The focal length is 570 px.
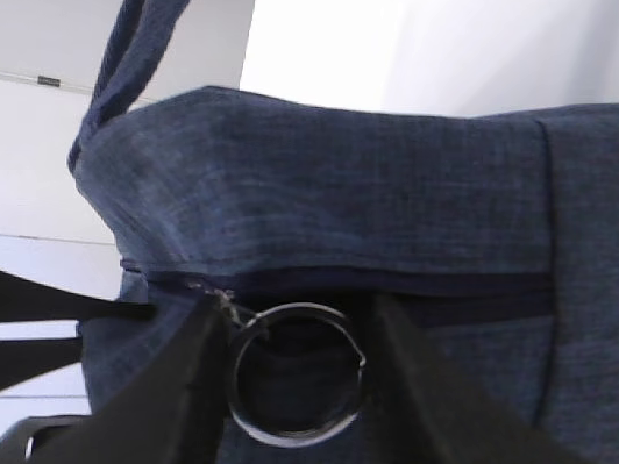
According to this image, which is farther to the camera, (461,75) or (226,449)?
(461,75)

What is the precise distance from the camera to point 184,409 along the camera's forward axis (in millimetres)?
77

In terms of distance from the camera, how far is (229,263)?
0.123 meters

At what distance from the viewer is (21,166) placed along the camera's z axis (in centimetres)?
196.7

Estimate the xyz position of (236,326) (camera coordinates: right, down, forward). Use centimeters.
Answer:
(-1.5, 2.0, 11.9)

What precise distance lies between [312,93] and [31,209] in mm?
1778

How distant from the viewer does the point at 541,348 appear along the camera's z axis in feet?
0.488

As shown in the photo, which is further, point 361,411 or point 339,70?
point 339,70

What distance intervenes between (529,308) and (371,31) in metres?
0.321

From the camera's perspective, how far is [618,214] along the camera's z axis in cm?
15.1

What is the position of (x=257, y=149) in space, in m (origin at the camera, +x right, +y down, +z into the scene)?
(-0.011, -0.018, 0.123)

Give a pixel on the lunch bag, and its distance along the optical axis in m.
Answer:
(390, 188), 0.131 m

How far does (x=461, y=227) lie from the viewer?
13.7 cm

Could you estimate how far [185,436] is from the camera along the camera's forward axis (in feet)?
0.235

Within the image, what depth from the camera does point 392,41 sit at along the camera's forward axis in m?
0.390

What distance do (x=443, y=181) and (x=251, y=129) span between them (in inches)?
1.83

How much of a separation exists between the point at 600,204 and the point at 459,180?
4.1 centimetres
